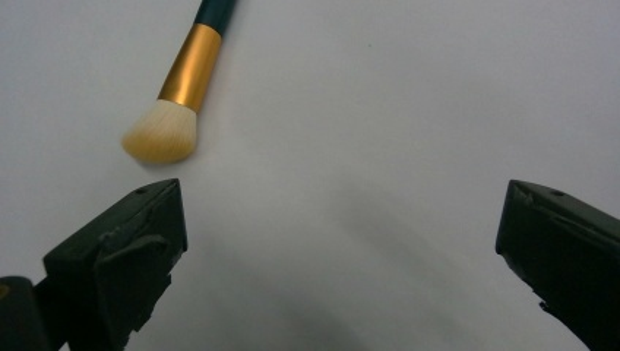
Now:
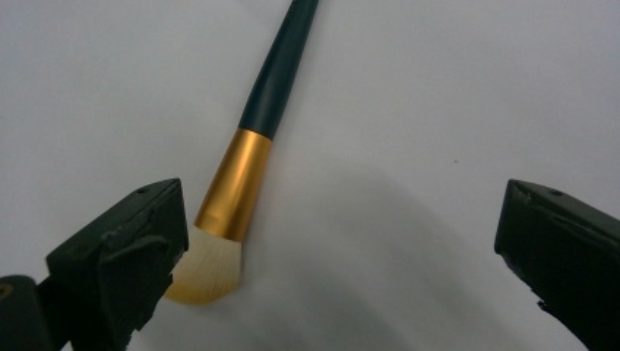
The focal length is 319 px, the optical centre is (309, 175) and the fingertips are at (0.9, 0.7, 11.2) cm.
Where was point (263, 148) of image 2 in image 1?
[215, 41]
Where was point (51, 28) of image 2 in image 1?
out of view
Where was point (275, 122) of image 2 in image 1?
[225, 19]
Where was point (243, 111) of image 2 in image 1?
[198, 8]
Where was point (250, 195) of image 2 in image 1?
[204, 76]
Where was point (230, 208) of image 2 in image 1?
[188, 84]
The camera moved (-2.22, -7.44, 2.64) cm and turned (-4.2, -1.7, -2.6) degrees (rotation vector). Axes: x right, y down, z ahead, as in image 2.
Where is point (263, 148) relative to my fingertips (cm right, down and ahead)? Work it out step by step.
Match in image 1: (215, 41)
Lens distortion: small
With the camera's turn undone = (215, 41) rotated by (4.2, 1.7, 2.6) degrees = (229, 10)
Disparity in y = 10 − 148 = -138 px
Pixels from centre = 10 − 175 = -165 px
Depth = (focal length × move down − pixels from centre × move ahead) / disparity = (319 × (-7.44) − (-165) × 2.64) / (-138) = (-2373.36 − (-435.6)) / (-138) = -1937.76 / (-138) = 14.0 cm
Right of the camera = (x − centre x) × depth / focal length = (263 − 309) × 14.0 / 319 = -2.0 cm
Down from the camera = (y − centre y) × depth / focal length = (148 − 175) × 14.0 / 319 = -1.2 cm
From the fingertips = (right, down, depth) − fingertips = (-2.0, -1.2, 14.0) − (0.9, 0.7, 11.2) = (-2.9, -1.9, 2.8) cm
If I closed now, would that point be between the fingertips? no
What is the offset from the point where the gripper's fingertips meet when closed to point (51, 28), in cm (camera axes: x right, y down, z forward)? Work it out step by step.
Match in image 1: out of view, so can't triangulate
Depth ≈ 17.1 cm
Right of the camera = (x − centre x) × depth / focal length = (51 − 309) × 17.1 / 319 = -13.8 cm
Down from the camera = (y − centre y) × depth / focal length = (28 − 175) × 17.1 / 319 = -7.9 cm
From the fingertips = (right, down, depth) − fingertips = (-13.8, -7.9, 17.1) − (0.9, 0.7, 11.2) = (-14.7, -8.6, 5.9) cm
If I closed now, would that point be between the fingertips? no
